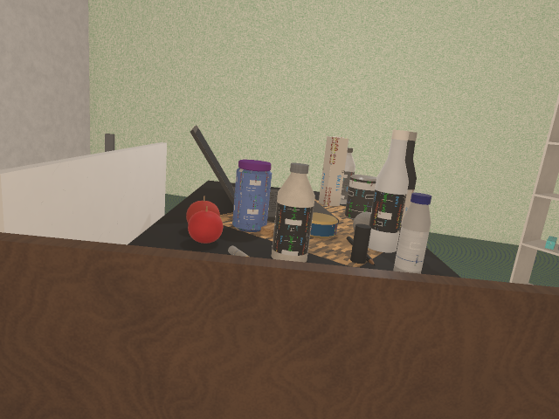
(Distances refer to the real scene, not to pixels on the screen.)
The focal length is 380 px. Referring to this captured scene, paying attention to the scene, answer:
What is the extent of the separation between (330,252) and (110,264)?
437 millimetres

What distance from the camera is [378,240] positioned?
72.3 centimetres

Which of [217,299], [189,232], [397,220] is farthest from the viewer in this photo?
[397,220]

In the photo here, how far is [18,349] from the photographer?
347 millimetres

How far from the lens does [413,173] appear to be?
0.771m

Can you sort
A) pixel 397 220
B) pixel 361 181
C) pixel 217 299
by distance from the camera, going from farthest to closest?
pixel 361 181
pixel 397 220
pixel 217 299

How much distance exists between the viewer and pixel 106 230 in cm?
88.5

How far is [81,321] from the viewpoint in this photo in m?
0.340

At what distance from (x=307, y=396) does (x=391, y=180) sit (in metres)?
0.448

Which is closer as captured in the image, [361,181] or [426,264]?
[426,264]

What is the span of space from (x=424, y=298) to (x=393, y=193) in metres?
0.390

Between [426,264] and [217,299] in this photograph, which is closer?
[217,299]

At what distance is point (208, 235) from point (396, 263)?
318 mm

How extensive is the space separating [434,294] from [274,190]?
2.854ft

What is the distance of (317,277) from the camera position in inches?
12.96

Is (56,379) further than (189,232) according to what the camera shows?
No

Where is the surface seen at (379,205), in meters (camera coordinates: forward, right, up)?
(0.714, 0.190, 0.007)

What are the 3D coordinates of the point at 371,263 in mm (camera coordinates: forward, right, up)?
(644, 158, -92)

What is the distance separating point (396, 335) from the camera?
1.122 ft

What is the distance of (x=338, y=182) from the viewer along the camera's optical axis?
1084mm

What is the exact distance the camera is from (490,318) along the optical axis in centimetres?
33.7

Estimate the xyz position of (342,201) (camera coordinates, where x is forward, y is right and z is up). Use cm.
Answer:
(114.0, 19.2, 2.5)

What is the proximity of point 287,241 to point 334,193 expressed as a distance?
1.687ft
